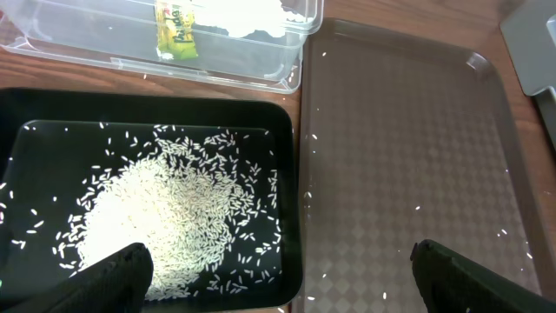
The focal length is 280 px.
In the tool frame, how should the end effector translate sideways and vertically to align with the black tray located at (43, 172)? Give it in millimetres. 217 millimetres to the left / 54 millimetres down
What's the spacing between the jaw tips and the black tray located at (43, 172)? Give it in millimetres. roughly 271 millimetres
